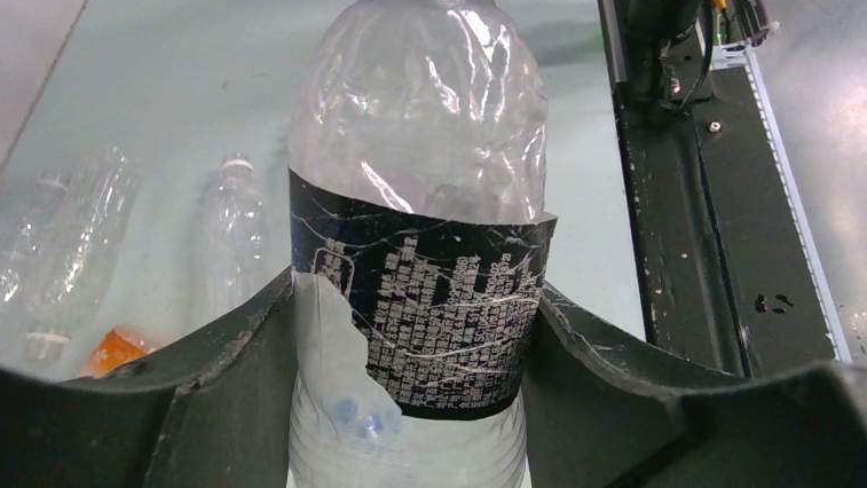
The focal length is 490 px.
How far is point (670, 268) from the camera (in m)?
0.397
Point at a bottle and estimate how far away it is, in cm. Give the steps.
Position in the image: (70, 281)
Edge pixels: (35, 361), (122, 155)
Size in pixels = sqrt((122 - 35)**2 + (361 - 155)**2) = 224 px
Real size ~ 21.0 cm
Depth = focal length * real size / size in pixels = 490 * 21.0 / 224 = 45.9 cm
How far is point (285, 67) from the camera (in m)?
0.581
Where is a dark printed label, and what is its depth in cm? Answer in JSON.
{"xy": [438, 278], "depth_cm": 8.5}
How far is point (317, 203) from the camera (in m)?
0.087
